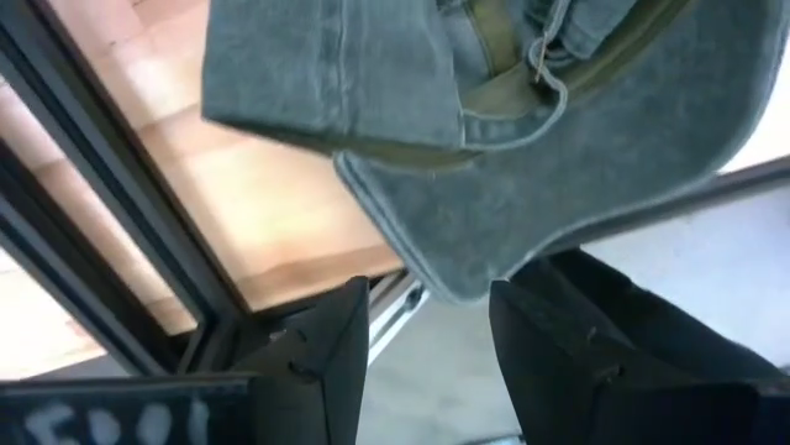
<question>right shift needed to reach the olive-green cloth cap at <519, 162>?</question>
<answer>Yep.</answer>
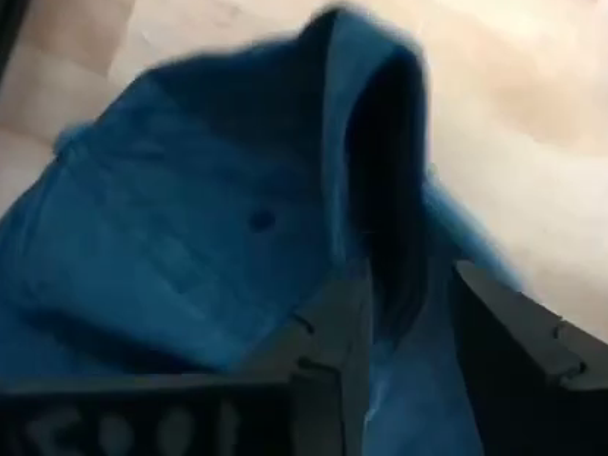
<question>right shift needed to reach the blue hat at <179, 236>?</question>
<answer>Nope.</answer>
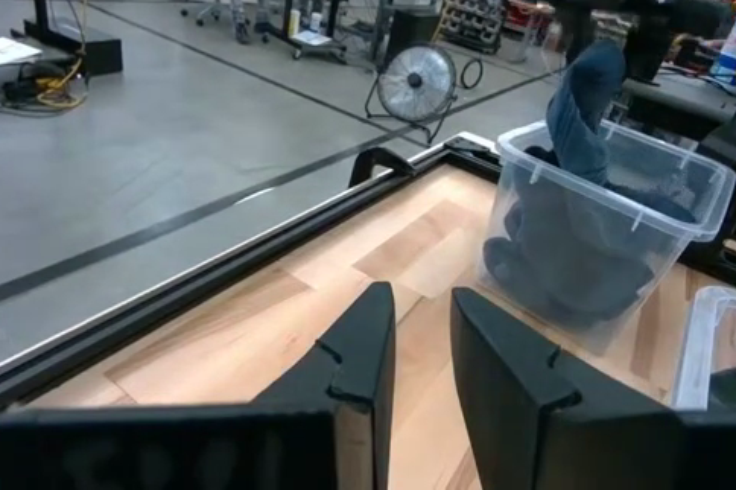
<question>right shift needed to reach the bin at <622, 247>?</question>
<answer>Yep.</answer>
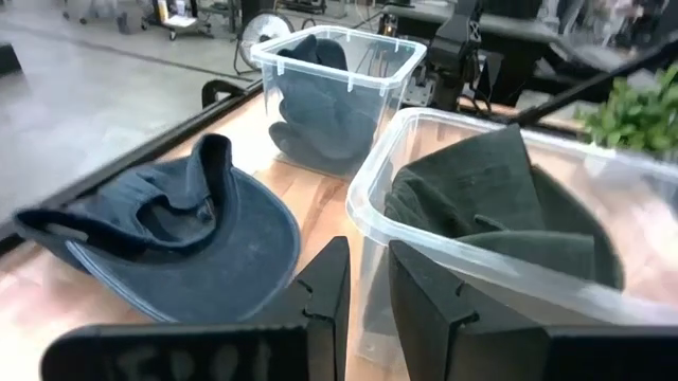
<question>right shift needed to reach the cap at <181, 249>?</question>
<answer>Nope.</answer>
